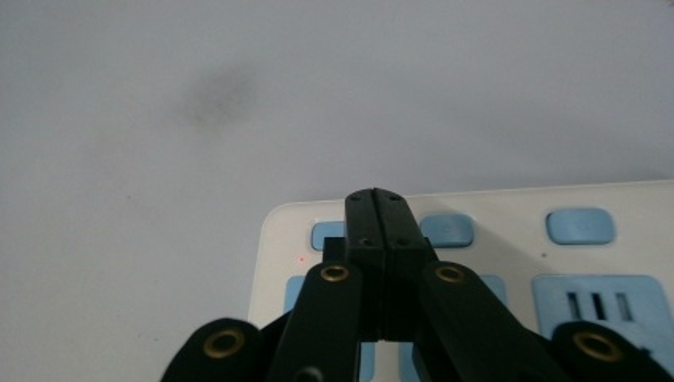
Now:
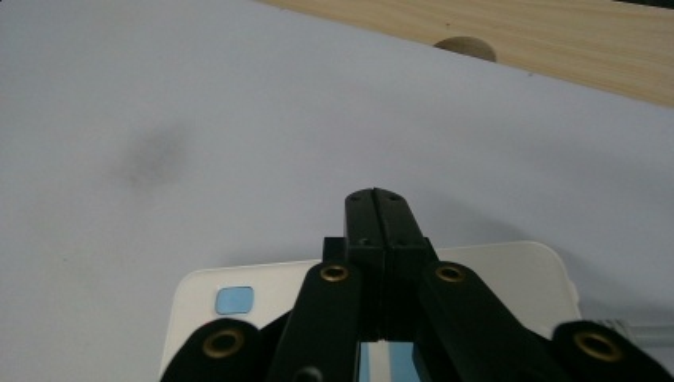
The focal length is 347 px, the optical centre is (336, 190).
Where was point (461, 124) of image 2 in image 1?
[583, 61]
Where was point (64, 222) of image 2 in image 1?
[126, 160]
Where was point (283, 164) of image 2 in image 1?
[368, 103]
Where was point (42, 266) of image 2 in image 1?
[105, 203]
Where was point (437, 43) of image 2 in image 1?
out of view
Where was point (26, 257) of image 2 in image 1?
[88, 193]
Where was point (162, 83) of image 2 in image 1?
[227, 22]
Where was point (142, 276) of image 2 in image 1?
[211, 215]
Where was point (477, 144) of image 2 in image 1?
[605, 81]
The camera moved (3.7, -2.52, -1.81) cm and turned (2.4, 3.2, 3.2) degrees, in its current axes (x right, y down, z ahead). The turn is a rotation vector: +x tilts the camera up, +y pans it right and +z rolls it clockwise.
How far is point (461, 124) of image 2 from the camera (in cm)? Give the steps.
In image 1: (583, 61)
Lens distortion: small
Without the rotation = (583, 61) rotated by (-2.4, -3.2, -3.2) degrees = (545, 69)
Parallax in x = 545 - 461 = 84 px
Pixels from centre = 545 - 336 = 209 px
Depth = (focal length · move right - pixels from centre · move ahead) / parallax = (347 · 3.7 - 209 · (-1.81)) / 84 = (1283.9 - (-378.29)) / 84 = 1662.19 / 84 = 19.8 cm
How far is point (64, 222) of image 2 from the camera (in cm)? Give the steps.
In image 1: (126, 160)
Lens distortion: small
Without the rotation = (126, 160) rotated by (-2.4, -3.2, -3.2) degrees = (98, 186)
Parallax in y = 186 - 222 = -36 px
Pixels from centre = 186 - 190 = -4 px
Depth = (focal length · move down - pixels from centre · move ahead) / parallax = (347 · (-2.52) - (-4) · (-1.81)) / (-36) = (-874.44 - 7.24) / (-36) = -881.68 / (-36) = 24.5 cm
